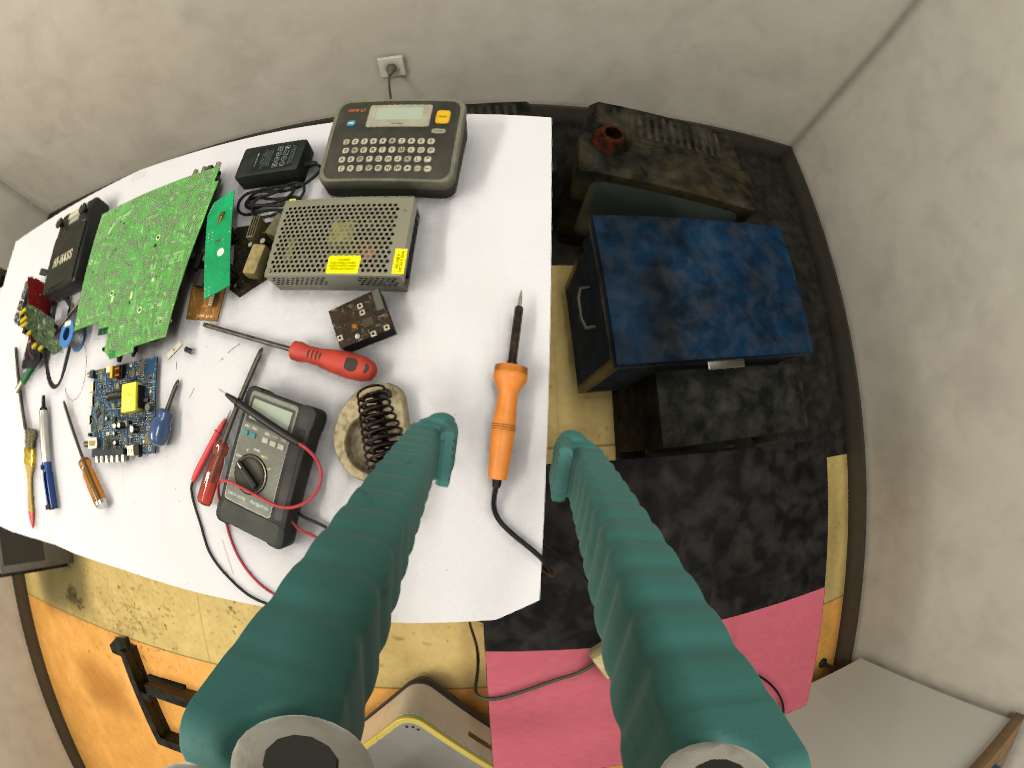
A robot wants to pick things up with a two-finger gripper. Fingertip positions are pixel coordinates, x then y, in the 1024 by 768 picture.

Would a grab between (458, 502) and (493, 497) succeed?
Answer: No

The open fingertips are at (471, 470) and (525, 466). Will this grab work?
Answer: Yes

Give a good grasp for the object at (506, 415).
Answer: [[477, 472], [520, 468]]

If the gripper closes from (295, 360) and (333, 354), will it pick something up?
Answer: No

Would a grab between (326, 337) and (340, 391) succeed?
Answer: Yes

